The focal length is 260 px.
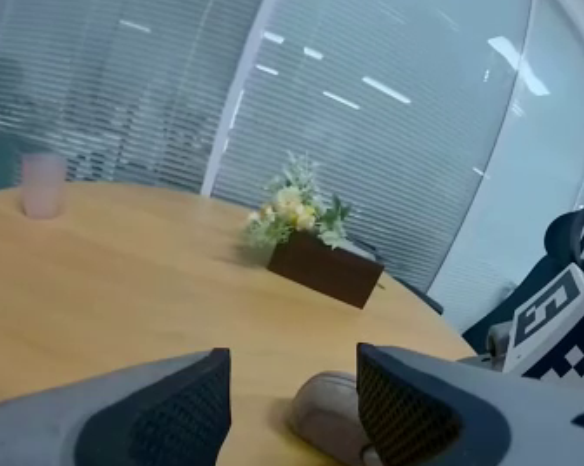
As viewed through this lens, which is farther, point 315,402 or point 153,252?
point 153,252

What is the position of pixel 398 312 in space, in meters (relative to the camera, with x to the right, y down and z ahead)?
(0.223, 0.166, 0.520)

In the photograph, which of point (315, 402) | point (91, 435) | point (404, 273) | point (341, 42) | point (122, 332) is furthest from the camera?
point (404, 273)

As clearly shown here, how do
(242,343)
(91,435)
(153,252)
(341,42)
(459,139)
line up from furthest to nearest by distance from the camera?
(459,139)
(341,42)
(153,252)
(242,343)
(91,435)

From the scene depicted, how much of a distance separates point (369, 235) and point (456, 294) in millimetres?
644

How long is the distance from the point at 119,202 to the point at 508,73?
1490 mm

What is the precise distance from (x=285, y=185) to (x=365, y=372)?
415mm

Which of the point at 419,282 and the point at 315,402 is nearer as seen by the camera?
the point at 315,402

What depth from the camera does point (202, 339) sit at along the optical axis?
10.69 inches

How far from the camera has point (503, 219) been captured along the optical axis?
1083 mm

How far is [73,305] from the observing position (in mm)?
229

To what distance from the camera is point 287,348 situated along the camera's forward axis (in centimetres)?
31.2

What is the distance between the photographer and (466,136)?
904mm

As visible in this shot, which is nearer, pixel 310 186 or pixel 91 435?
pixel 91 435

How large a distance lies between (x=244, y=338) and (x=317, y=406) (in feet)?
0.461

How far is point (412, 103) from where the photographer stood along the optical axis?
82.0 cm

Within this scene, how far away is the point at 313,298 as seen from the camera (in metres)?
0.453

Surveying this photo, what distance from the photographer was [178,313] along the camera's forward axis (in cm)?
29.3

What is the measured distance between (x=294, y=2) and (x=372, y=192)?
0.678 metres

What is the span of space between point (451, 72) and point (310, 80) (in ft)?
1.831

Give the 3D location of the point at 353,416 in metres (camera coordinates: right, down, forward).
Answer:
(0.045, 0.134, 0.169)

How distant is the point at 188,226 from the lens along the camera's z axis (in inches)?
21.07

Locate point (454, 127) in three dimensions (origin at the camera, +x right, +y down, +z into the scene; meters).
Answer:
(0.630, -0.400, 0.881)
